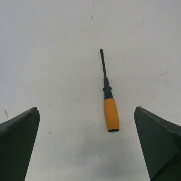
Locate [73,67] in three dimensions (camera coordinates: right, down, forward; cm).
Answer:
(-3.3, -4.5, 32.1)

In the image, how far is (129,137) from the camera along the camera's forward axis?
0.881ft

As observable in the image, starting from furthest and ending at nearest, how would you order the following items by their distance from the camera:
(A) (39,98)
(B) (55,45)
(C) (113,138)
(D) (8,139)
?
1. (B) (55,45)
2. (A) (39,98)
3. (C) (113,138)
4. (D) (8,139)

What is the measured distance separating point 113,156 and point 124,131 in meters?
0.045

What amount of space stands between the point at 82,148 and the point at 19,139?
183 millimetres

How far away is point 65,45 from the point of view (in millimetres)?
338

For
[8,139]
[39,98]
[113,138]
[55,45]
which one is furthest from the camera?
[55,45]

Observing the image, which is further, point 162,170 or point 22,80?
point 22,80

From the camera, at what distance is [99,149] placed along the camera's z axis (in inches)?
10.62

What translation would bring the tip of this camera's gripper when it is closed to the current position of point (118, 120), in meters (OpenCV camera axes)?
(0.048, 0.030, 0.115)

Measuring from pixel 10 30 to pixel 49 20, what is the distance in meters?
0.094

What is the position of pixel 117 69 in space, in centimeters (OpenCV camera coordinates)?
(5.0, -3.8, 30.6)

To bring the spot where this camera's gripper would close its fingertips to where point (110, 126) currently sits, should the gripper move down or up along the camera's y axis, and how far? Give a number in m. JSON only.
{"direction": "down", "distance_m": 0.040}

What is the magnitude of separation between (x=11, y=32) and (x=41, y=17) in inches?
3.07

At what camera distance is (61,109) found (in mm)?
299

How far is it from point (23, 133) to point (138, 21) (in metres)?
0.311

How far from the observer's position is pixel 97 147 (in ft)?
0.890

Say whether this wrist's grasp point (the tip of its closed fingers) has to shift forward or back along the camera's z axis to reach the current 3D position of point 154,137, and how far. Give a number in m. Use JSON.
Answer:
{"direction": "back", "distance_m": 0.044}

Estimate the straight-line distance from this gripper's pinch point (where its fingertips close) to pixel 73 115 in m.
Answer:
0.149

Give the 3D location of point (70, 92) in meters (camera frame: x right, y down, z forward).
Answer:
(-0.038, 0.003, 0.307)

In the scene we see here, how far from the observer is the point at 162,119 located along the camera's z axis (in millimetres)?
107

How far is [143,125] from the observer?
0.126 m

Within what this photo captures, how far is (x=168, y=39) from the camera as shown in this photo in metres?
0.309

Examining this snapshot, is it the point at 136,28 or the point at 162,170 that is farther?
the point at 136,28

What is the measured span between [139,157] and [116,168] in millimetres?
40

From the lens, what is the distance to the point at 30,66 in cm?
33.6

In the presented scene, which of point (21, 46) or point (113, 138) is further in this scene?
point (21, 46)
